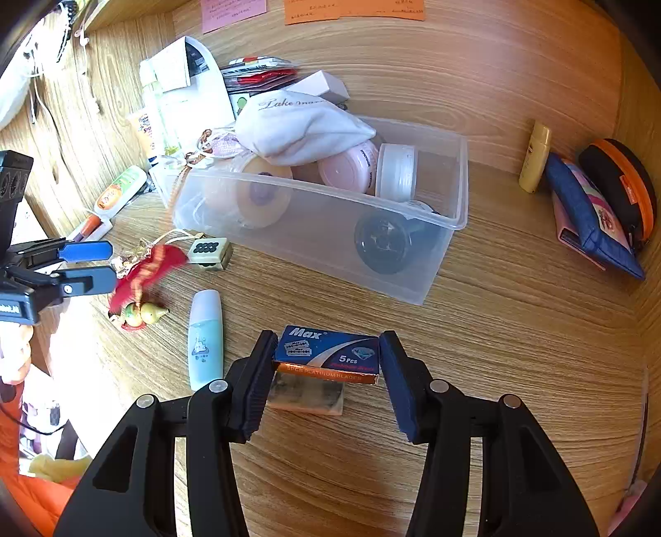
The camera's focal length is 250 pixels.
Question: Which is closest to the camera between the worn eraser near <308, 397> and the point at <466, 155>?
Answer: The worn eraser near <308, 397>.

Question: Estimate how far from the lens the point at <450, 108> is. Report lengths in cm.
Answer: 27.0 centimeters.

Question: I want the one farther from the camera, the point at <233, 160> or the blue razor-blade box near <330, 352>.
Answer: The point at <233, 160>.

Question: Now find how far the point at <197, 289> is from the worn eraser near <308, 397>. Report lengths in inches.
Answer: 4.9 inches.

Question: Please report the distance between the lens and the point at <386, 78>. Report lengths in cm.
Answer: 27.4 centimeters.

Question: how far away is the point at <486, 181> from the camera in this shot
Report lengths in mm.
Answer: 272 millimeters.

